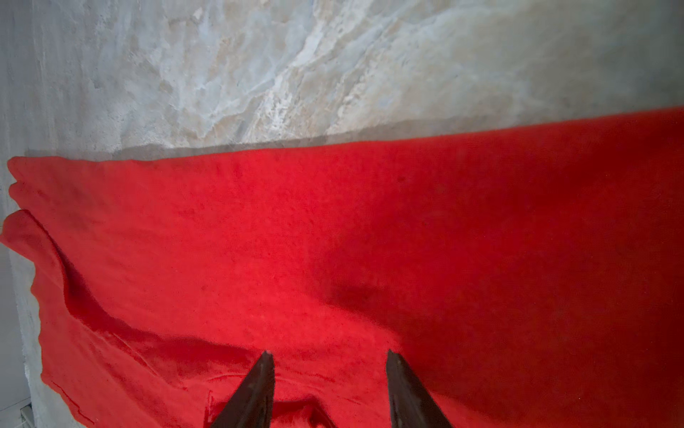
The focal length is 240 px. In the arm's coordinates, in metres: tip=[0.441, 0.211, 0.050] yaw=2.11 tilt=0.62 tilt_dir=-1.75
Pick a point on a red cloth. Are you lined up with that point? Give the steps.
Red cloth: at (490, 253)
Where the gripper would land, going straight down: (354, 333)
Gap right in the image ≈ 0.055 m
Gap up in the image ≈ 0.042 m
Image right, in the arm's axes = (cos(yaw), sin(yaw)) = (cos(2.11), sin(2.11)) = (-0.513, 0.858)
Image up, in the arm's axes = (-sin(yaw), cos(yaw)) = (-0.858, -0.513)
Move = gap right × image right + gap up × image up = 0.055 × (-0.513, 0.858) + 0.042 × (-0.858, -0.513) = (-0.064, 0.026) m
New position = tip + move = (0.441, 0.211) + (-0.064, 0.026) = (0.377, 0.237) m
Length of the move = √((-0.064)² + 0.026²) = 0.069 m
Lined up (within 0.02 m)? 0.069 ≥ 0.02, so no
